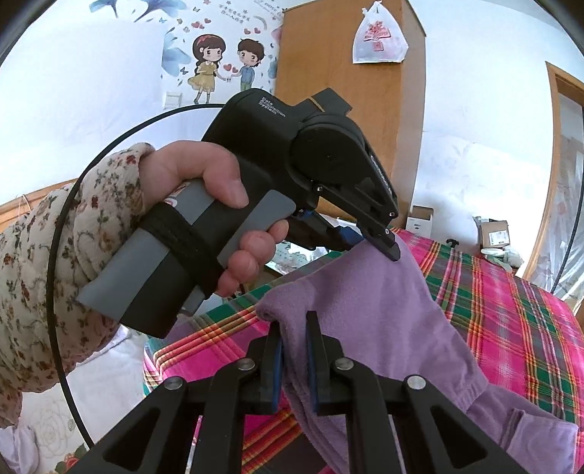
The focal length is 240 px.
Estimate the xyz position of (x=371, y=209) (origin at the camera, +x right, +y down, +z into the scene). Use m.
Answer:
(0.057, -0.020, 0.163)

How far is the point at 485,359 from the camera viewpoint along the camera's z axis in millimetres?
213

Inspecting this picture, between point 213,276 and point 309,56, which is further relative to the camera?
point 309,56

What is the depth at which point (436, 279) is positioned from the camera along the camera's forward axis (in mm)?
429

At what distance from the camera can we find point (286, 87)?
124.6 cm

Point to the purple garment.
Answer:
(377, 317)

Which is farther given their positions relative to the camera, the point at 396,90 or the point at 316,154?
the point at 396,90

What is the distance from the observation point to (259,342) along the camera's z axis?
0.094 m

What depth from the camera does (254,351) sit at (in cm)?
8.7

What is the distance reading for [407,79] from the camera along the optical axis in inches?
34.11

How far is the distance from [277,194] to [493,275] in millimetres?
661

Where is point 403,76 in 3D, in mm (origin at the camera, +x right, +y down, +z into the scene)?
(505, -761, 816)

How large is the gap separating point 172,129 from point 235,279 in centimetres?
117.4

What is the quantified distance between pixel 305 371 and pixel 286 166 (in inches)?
4.03

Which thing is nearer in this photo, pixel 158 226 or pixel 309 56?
pixel 158 226

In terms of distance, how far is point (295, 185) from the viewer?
0.434ft

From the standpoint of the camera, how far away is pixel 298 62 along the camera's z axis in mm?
1133

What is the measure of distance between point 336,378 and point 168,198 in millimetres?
106
